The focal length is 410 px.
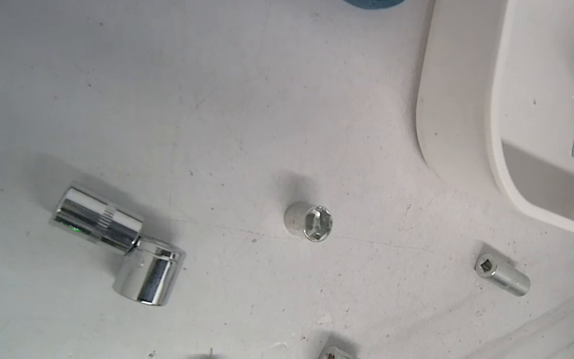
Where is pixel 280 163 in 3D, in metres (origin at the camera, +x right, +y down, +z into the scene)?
(-0.002, -0.006, 0.196)

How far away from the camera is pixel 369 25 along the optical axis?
8.35 inches

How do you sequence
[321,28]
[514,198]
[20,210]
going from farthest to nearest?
1. [321,28]
2. [514,198]
3. [20,210]

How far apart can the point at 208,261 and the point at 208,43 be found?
0.276ft

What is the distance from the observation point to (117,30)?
0.165 meters

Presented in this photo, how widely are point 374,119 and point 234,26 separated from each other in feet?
0.265

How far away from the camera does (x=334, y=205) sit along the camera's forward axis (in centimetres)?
21.1

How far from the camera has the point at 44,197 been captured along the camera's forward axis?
0.157 meters

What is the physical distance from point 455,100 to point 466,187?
0.152 ft

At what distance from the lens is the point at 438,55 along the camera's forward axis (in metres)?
0.205

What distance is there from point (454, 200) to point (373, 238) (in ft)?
0.223

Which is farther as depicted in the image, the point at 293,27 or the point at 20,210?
the point at 293,27

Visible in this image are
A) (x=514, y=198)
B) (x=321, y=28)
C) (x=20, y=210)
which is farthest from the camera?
(x=321, y=28)

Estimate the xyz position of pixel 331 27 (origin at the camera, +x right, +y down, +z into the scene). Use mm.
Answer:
(23, -66, 203)

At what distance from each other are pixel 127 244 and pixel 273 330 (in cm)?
8.1

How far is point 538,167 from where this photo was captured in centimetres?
28.4

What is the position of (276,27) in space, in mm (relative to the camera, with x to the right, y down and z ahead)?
(-3, -61, 191)

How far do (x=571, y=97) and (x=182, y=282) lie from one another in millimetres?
305

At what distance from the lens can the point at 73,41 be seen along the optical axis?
159 millimetres

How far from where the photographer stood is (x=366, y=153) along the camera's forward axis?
0.216 meters

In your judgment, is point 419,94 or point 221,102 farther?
point 419,94

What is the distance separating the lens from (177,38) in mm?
173
